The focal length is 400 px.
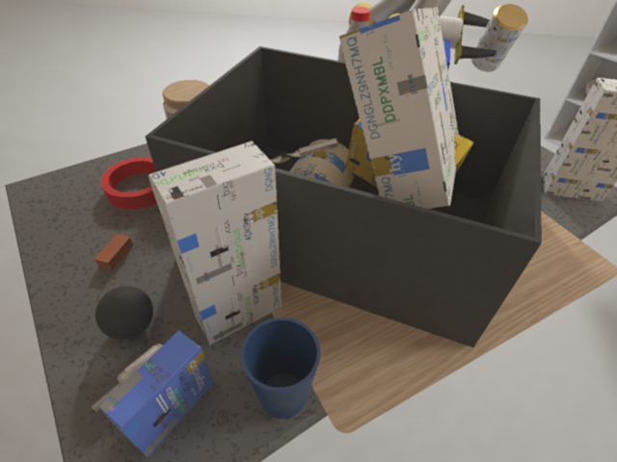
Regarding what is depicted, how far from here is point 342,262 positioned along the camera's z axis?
1.394 ft

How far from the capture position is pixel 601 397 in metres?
1.047

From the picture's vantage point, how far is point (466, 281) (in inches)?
14.78

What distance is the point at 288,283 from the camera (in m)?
0.491

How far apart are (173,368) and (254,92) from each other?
41.3 centimetres

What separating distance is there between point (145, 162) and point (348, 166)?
0.322 m

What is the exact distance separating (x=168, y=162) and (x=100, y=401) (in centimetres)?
24.3

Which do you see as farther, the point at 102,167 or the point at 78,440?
the point at 102,167

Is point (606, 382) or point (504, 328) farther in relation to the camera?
point (606, 382)

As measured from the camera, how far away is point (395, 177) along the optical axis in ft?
1.235

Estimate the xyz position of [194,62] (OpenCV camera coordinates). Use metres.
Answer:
(-0.693, -1.026, 2.425)

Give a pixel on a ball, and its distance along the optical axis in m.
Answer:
(123,313), 0.402 m

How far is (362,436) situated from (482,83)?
2094mm

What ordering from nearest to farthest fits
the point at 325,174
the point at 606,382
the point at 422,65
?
the point at 422,65 → the point at 325,174 → the point at 606,382

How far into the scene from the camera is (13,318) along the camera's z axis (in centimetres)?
117.3

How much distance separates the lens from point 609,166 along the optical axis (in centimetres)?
57.3

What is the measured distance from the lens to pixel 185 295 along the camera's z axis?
479 millimetres

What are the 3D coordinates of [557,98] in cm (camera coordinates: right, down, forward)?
(136.8, -72.8, 219.6)

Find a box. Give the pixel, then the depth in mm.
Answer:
(159, 393), 327 mm
